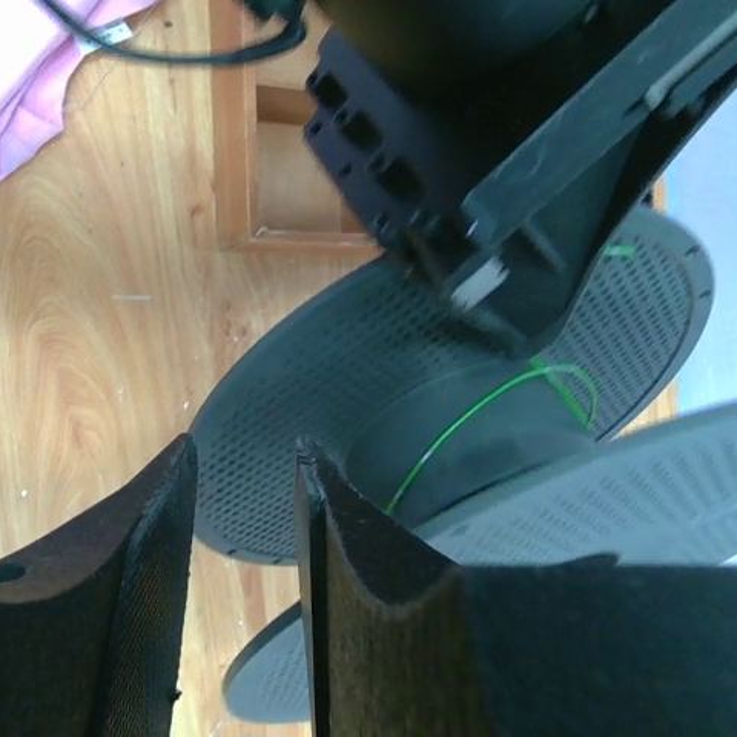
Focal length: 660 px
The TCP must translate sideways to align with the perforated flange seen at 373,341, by 0.033 meters right.
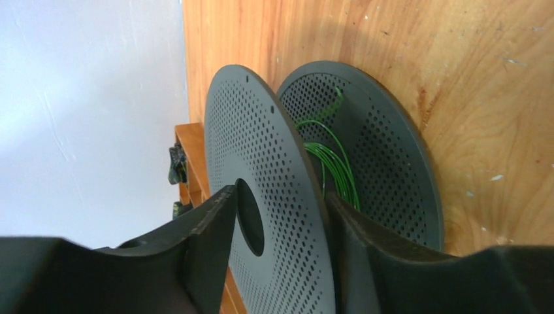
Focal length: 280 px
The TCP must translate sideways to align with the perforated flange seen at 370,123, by 0.050 meters right.
